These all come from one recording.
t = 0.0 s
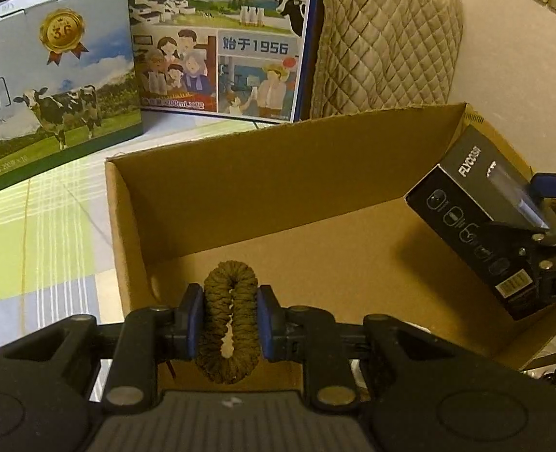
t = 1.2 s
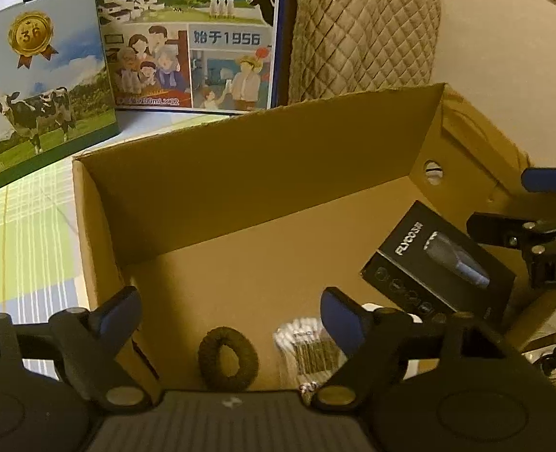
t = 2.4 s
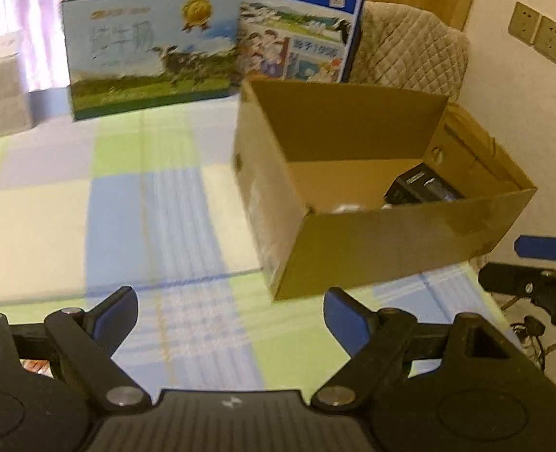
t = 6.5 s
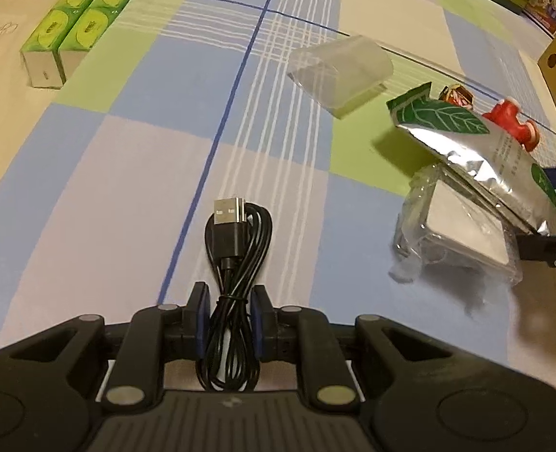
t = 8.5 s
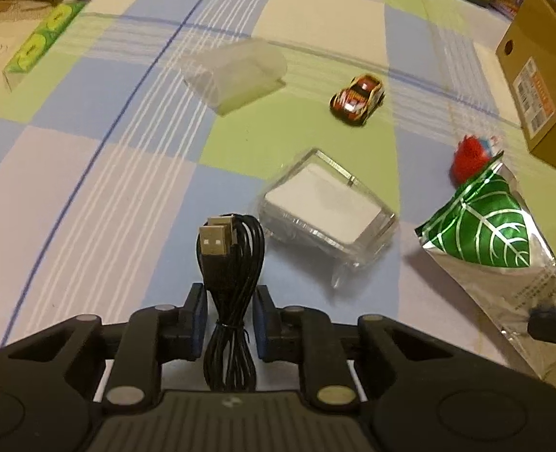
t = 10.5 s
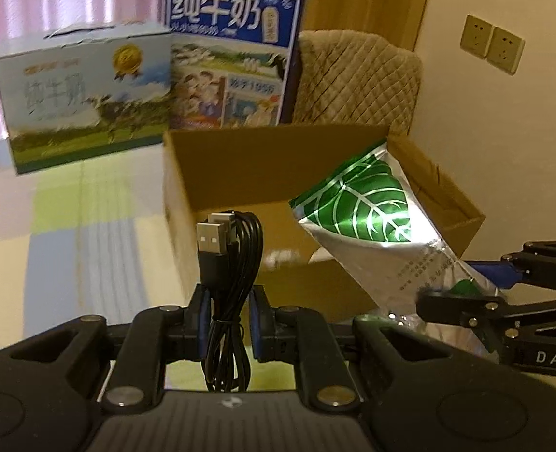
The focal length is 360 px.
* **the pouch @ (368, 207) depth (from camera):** 21.0 centimeters.
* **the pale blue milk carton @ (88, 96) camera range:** 45.7 centimeters.
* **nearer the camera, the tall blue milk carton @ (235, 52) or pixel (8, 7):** The tall blue milk carton @ (235, 52).
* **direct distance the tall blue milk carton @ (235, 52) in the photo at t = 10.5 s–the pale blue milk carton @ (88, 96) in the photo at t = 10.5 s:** 24.6 centimeters.
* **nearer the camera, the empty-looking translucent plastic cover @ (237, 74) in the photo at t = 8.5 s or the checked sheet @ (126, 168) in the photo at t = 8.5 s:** The checked sheet.
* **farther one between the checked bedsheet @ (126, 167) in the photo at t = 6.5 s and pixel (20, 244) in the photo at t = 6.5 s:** The checked bedsheet @ (126, 167) in the photo at t = 6.5 s.
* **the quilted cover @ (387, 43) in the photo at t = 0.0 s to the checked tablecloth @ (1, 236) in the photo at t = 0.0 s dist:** 63.0 centimeters.
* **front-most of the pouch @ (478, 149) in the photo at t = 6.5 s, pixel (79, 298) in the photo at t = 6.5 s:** Pixel (79, 298) in the photo at t = 6.5 s.
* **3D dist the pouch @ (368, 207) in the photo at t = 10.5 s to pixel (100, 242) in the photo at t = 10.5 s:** 34.1 centimeters.
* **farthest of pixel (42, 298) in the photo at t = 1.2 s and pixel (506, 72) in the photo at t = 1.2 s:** Pixel (506, 72) in the photo at t = 1.2 s.
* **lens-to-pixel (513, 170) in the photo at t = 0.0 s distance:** 22.9 centimeters.
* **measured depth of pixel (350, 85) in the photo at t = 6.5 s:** 23.7 centimeters.
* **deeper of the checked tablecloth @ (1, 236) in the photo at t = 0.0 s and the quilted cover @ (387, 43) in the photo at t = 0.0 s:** The quilted cover.
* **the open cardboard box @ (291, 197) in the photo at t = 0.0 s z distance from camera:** 31.4 centimeters.
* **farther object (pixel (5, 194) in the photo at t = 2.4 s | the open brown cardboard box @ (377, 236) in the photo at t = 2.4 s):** Pixel (5, 194) in the photo at t = 2.4 s.
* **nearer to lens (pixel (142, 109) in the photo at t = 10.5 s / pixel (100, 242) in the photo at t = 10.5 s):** Pixel (100, 242) in the photo at t = 10.5 s.
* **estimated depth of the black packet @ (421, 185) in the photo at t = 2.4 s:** 45.7 centimeters.
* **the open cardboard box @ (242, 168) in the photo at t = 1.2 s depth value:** 27.1 centimeters.
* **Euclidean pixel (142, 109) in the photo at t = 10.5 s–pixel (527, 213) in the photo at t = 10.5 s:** 83.0 centimeters.
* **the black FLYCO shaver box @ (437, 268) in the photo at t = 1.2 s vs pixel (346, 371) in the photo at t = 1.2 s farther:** The black FLYCO shaver box @ (437, 268) in the photo at t = 1.2 s.
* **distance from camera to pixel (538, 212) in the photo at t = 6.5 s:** 18.7 centimeters.
